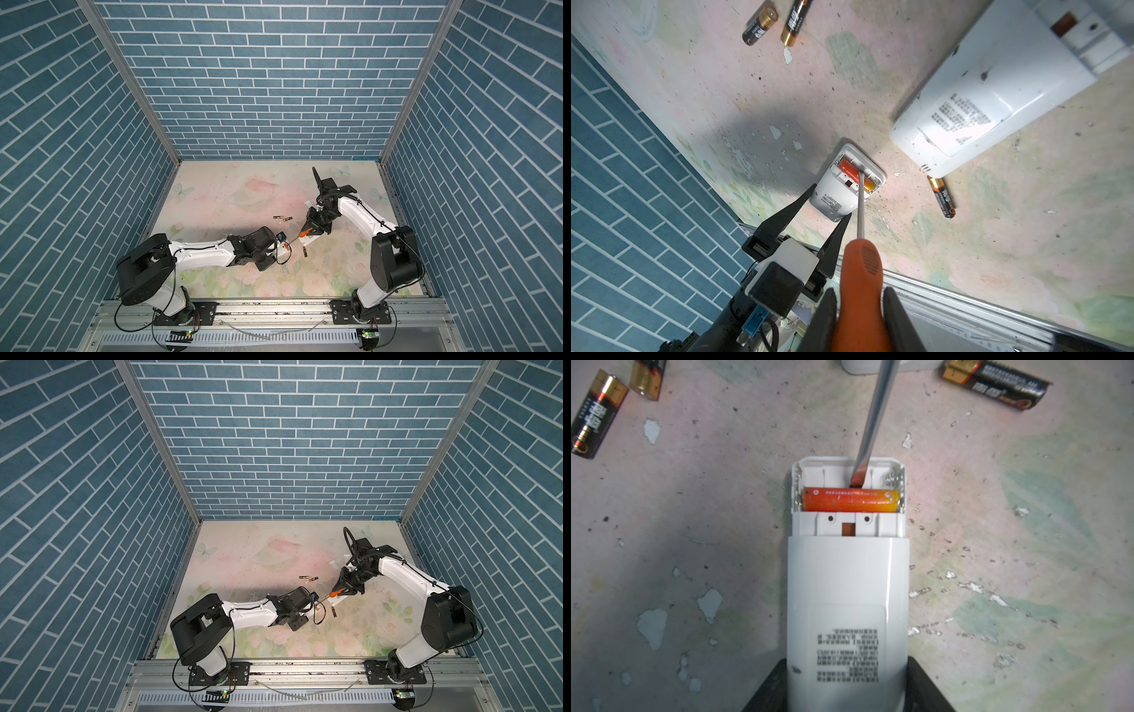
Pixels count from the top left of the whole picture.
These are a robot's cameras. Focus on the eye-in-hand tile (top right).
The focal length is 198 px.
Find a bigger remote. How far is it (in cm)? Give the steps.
Position in the image: (991, 91)
Edge pixels: (972, 27), (1030, 121)
Size in pixels = sqrt((1030 - 972)^2 + (121 - 27)^2) = 110 px
Actual size ≈ 5.3 cm
Depth = focal length * actual size / size in pixels = 198 * 5.3 / 110 = 9.5 cm
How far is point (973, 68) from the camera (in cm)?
9.9
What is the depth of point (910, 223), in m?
0.226
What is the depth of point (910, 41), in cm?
12.1
